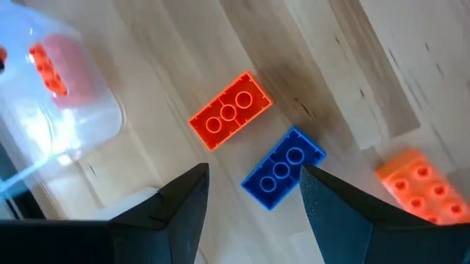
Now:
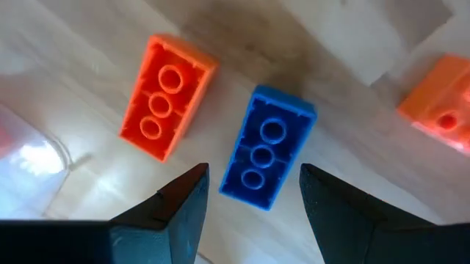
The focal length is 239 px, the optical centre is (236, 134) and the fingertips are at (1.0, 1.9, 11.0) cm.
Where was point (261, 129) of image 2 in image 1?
[288, 152]
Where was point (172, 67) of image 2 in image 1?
[248, 93]
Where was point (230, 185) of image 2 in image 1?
[251, 183]
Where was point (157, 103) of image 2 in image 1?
[226, 111]
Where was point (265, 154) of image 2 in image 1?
[282, 170]
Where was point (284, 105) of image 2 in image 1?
[308, 141]
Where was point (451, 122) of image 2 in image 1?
[403, 187]
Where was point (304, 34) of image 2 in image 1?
[333, 102]
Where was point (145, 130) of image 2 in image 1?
[208, 125]
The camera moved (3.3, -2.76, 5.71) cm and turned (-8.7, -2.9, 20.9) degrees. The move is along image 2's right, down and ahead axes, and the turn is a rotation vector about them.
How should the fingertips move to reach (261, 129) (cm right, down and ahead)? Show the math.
Same point in image 1: (288, 152)
Lens distortion: small
Without the rotation = (288, 152) rotated by (8.7, 2.9, -20.9) degrees = (297, 94)
Shift in x = 297 - 261 = 36 px
Pixels from centre = 297 - 236 = 61 px
Depth = (focal length × move right - pixels from centre × move ahead) / shift = (239 × 3.3 - 61 × 5.71) / 36 = (788.7 - 348.31) / 36 = 440.39 / 36 = 12.2 cm
Right of the camera = (x - centre x) × depth / focal length = (261 - 236) × 12.2 / 239 = 1.3 cm
Down from the camera = (y - centre y) × depth / focal length = (129 - 134) × 12.2 / 239 = -0.3 cm
From the fingertips = (right, down, depth) - fingertips = (1.3, -0.3, 12.2) - (1.0, 1.9, 11.0) = (0.3, -2.2, 1.2) cm
Between the fingers? no
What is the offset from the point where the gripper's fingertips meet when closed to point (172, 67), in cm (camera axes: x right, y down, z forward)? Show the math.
Same point in image 1: (248, 93)
Lens distortion: small
Without the rotation = (248, 93) rotated by (8.7, 2.9, -20.9) degrees = (238, 51)
Shift in x = 238 - 172 = 66 px
Pixels from centre = 238 - 236 = 2 px
Depth = (focal length × move right - pixels from centre × move ahead) / shift = (239 × 3.3 - 2 × 5.71) / 66 = (788.7 - 11.42) / 66 = 777.28 / 66 = 11.8 cm
Right of the camera = (x - centre x) × depth / focal length = (172 - 236) × 11.8 / 239 = -3.2 cm
Down from the camera = (y - centre y) × depth / focal length = (67 - 134) × 11.8 / 239 = -3.3 cm
From the fingertips = (right, down, depth) - fingertips = (-3.2, -3.3, 11.8) - (1.0, 1.9, 11.0) = (-4.2, -5.2, 0.8) cm
Between the fingers? no
